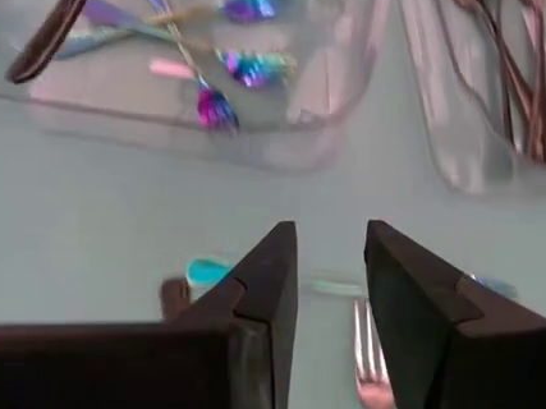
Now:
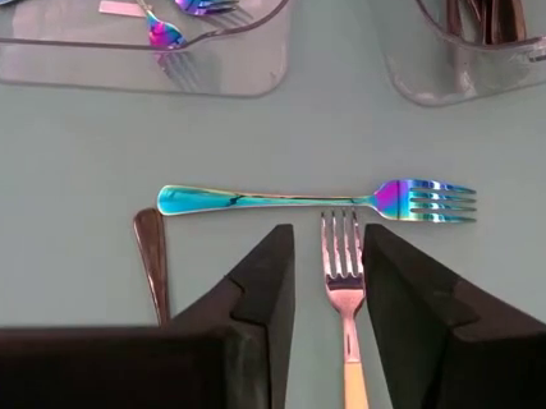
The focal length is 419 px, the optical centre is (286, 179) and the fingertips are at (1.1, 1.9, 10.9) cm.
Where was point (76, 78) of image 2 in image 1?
[119, 139]
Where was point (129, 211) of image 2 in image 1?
[155, 277]
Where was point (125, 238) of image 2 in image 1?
[148, 305]
